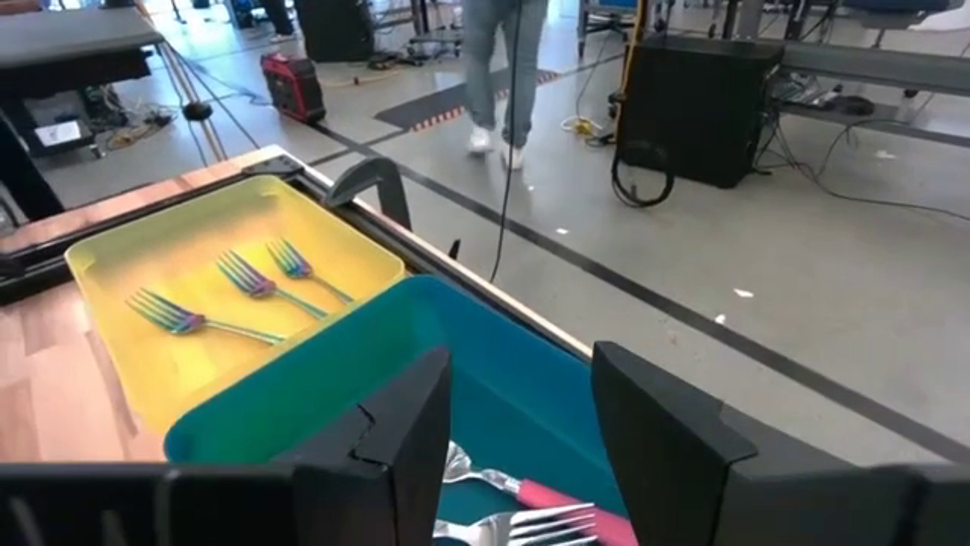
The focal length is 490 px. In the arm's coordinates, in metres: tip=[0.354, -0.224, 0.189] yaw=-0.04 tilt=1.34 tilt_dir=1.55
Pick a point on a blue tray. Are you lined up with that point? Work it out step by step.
Blue tray: at (523, 411)
Going straight down, the gripper lands: below the image
Gap right in the image ≈ 0.004 m
Gap up in the image ≈ 0.139 m
Image right, in the arm's axes = (cos(yaw), sin(yaw)) = (cos(-0.04), sin(-0.04)) = (0.999, -0.040)
Image up, in the arm's axes = (-sin(yaw), cos(yaw)) = (0.040, 0.999)
Move = gap right × image right + gap up × image up = 0.004 × (0.999, -0.040) + 0.139 × (0.040, 0.999) = (0.010, 0.139) m
Goal = tip + move = (0.354, -0.224) + (0.010, 0.139) = (0.364, -0.085) m
Length of the move = √(0.010² + 0.139²) = 0.139 m
Lined up (within 0.02 m)? 0.139 ≥ 0.02, so no
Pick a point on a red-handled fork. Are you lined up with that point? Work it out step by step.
Red-handled fork: at (540, 498)
Going straight down, the gripper lands: below the image
Gap right in the image ≈ 0.009 m
Gap up in the image ≈ 0.075 m
Image right, in the arm's axes = (cos(yaw), sin(yaw)) = (cos(-0.04), sin(-0.04)) = (0.999, -0.040)
Image up, in the arm's axes = (-sin(yaw), cos(yaw)) = (0.040, 0.999)
Move = gap right × image right + gap up × image up = 0.009 × (0.999, -0.040) + 0.075 × (0.040, 0.999) = (0.012, 0.075) m
Goal = tip + move = (0.354, -0.224) + (0.012, 0.075) = (0.366, -0.149) m
Length of the move = √(0.012² + 0.075²) = 0.076 m
Lined up (within 0.02 m)? 0.076 ≥ 0.02, so no
